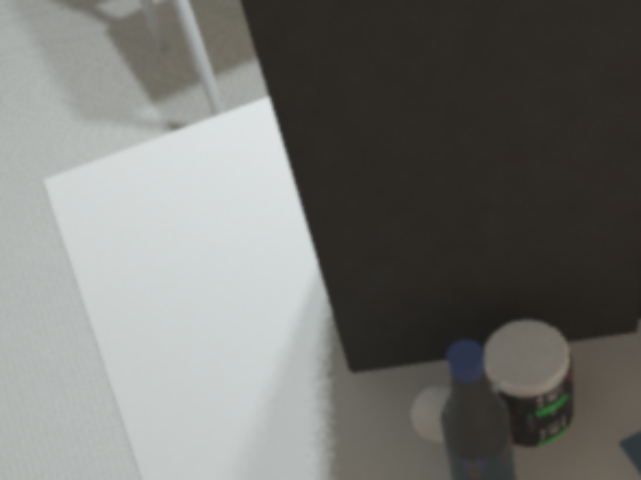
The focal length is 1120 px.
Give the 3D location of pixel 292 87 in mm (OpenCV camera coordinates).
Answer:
(-21, -120, 899)

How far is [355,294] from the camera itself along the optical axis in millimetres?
1088

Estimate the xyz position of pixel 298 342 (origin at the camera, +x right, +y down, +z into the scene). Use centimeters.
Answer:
(-2.2, 11.1, 122.7)

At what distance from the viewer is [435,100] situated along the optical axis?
910 millimetres

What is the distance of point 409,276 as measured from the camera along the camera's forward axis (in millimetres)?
1071

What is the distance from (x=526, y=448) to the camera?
1.082 m

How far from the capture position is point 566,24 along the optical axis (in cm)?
85.4

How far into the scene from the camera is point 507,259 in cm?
105.6

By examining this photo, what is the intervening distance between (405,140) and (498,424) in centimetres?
25.4

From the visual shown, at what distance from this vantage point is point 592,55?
2.873 feet

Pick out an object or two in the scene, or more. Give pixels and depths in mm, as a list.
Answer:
- bottle [476, 439]: 934 mm

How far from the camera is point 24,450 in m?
2.032
